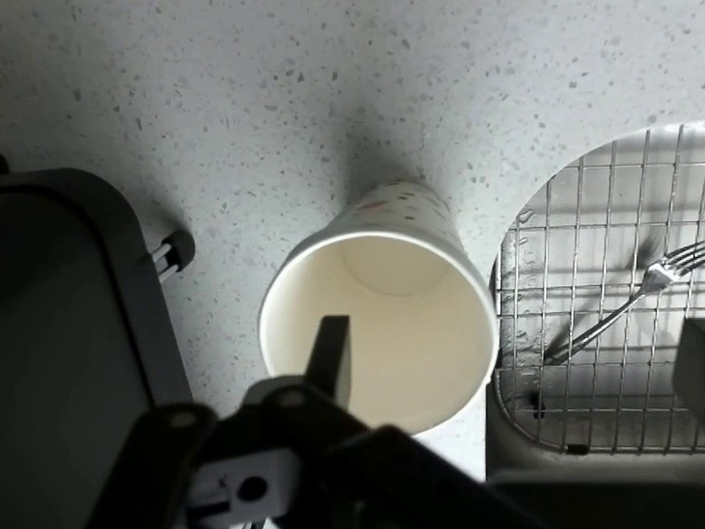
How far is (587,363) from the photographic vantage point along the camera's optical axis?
598 millimetres

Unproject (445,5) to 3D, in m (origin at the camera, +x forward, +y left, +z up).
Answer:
(0.283, -0.044, 0.122)

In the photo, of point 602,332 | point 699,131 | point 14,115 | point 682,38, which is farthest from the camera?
point 602,332

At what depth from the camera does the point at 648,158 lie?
509 millimetres

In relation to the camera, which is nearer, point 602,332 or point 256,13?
point 256,13

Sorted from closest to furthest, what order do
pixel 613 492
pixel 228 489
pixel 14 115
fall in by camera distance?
pixel 613 492
pixel 228 489
pixel 14 115

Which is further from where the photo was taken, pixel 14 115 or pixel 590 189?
pixel 590 189

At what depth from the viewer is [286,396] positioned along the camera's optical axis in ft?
0.377

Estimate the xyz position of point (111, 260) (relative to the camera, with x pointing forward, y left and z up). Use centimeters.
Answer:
(26.1, 10.0, 0.1)

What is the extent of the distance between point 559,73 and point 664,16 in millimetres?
52

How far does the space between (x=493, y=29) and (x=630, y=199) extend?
0.307 m

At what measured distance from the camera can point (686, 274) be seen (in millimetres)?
531

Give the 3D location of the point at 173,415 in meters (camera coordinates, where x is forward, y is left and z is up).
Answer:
(0.108, 0.031, -0.026)

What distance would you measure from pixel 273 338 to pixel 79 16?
7.82 inches

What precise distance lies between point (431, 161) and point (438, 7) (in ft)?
0.240

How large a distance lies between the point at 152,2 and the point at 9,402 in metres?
0.199

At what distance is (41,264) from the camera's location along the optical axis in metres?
0.226

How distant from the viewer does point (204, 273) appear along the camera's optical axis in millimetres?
355

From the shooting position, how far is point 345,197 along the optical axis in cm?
32.6

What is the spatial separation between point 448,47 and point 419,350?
145mm

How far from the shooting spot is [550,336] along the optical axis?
59.5cm

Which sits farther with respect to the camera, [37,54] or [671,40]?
[37,54]

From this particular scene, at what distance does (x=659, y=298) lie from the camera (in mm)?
560
